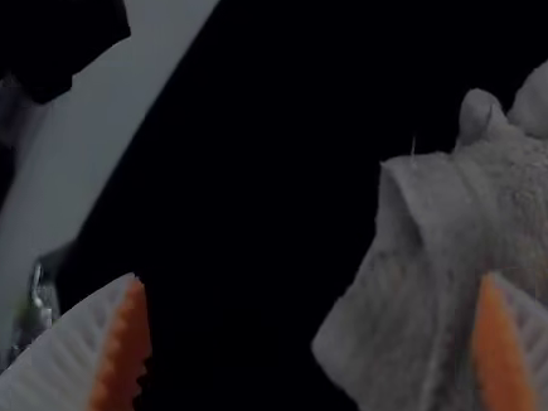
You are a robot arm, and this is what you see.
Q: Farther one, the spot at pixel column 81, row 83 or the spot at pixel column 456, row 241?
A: the spot at pixel column 81, row 83
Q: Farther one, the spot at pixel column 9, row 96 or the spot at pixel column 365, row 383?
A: the spot at pixel column 9, row 96
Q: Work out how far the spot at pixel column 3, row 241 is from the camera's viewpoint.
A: around 64.1 centimetres
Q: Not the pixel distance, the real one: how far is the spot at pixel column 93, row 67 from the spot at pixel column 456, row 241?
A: around 49.4 centimetres
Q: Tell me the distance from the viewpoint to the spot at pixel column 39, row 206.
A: around 57.3 centimetres
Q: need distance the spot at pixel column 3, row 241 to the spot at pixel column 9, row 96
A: around 17.5 centimetres
